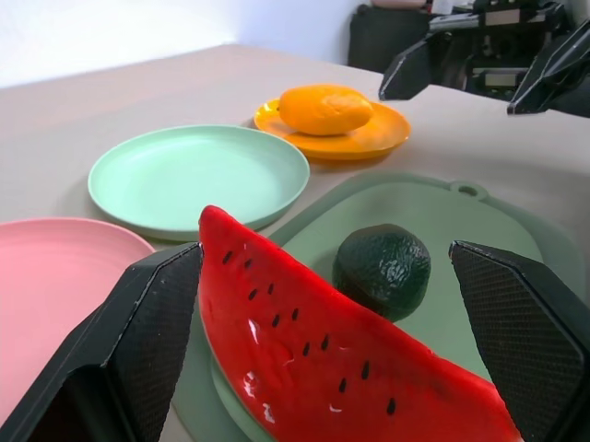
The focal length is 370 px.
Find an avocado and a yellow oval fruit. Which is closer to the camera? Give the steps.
Avocado: pixel (382, 262), depth: about 19.6 cm
Yellow oval fruit: pixel (318, 110), depth: about 41.4 cm
Comparison: 19.6 < 41.4
Answer: avocado
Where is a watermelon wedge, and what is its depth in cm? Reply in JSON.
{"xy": [318, 367], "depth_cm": 13.9}
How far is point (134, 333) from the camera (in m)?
0.063
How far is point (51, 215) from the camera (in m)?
0.299
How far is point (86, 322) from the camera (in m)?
0.064
